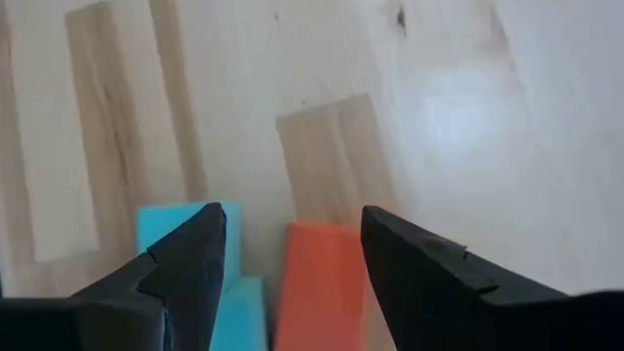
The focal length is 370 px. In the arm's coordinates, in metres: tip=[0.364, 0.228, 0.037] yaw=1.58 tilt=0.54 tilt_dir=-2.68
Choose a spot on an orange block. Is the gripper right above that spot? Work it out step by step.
Orange block: pixel (318, 281)
Where the gripper would land: (311, 214)
Gap right in the image ≈ 0.005 m
Gap up in the image ≈ -0.021 m
Image right, in the arm's axes = (cos(yaw), sin(yaw)) = (cos(1.58), sin(1.58)) = (-0.009, 1.000)
Image up, in the arm's axes = (-sin(yaw), cos(yaw)) = (-1.000, -0.009)
Move = gap right * image right + gap up * image up = 0.005 * (-0.009, 1.000) + (-0.021) * (-1.000, -0.009) = (0.021, 0.005) m
Target = tip + move = (0.364, 0.228) + (0.021, 0.005) = (0.385, 0.233) m
Distance to move = sqrt(0.021^2 + 0.005^2) = 0.022 m
Lined up (within 0.02 m)? 0.022 >= 0.02, so no
